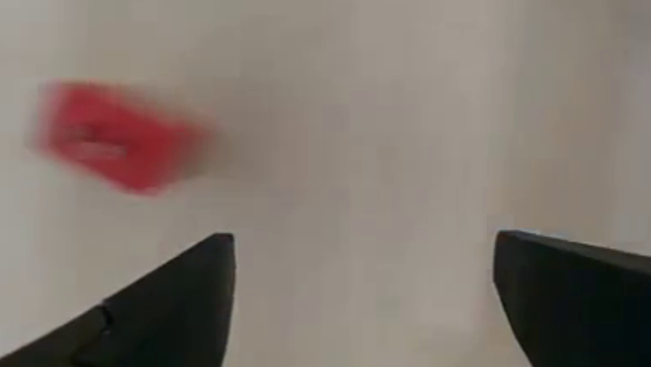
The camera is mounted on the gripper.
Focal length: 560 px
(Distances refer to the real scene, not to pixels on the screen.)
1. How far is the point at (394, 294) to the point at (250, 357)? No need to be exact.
The distance of the point at (394, 294) from the point at (250, 357) is about 7 cm.
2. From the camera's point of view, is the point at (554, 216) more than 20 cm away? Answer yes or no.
yes
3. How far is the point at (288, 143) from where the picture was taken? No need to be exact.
Along the camera's viewing axis, the point at (288, 143) is 24 cm out.
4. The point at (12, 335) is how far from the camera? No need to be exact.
In camera coordinates, the point at (12, 335) has a depth of 26 cm.
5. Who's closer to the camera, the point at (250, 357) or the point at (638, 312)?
Weighing the point at (250, 357) against the point at (638, 312) for camera distance, the nearer is the point at (638, 312).
